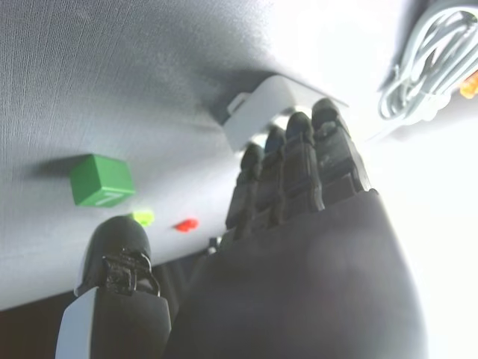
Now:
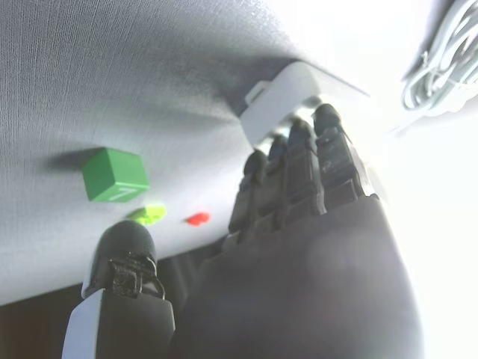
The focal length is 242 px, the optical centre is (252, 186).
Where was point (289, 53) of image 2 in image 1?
[266, 67]
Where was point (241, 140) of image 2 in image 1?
[225, 148]
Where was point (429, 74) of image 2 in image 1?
[402, 85]
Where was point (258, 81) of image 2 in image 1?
[238, 92]
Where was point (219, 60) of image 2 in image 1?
[201, 73]
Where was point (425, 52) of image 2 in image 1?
[396, 66]
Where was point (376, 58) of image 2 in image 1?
[350, 71]
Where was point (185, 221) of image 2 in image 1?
[173, 227]
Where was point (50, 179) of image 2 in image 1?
[38, 185]
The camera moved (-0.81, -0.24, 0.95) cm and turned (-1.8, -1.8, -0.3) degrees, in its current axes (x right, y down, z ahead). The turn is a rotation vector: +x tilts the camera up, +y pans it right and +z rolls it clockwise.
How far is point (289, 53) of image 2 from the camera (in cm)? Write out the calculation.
Same point in image 1: (266, 67)
Lens distortion: small
Corrected for the turn = (266, 67) rotated by (1.8, 1.8, 0.3) degrees = (275, 57)
Shift in x = 275 - 289 = -14 px
Pixels from centre = 275 - 252 = 23 px
Depth = (focal length × move right - pixels from centre × move ahead) / shift = (242 × (-0.81) - 23 × 0.95) / (-14) = (-196.02 - 21.85) / (-14) = -217.87 / (-14) = 15.6 cm
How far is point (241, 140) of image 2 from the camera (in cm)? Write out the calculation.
Same point in image 1: (225, 148)
Lens distortion: small
Corrected for the turn = (225, 148) rotated by (1.8, 1.8, 0.3) degrees = (233, 140)
Shift in x = 233 - 241 = -8 px, too small to triangulate
Depth by eye ≈ 23.7 cm
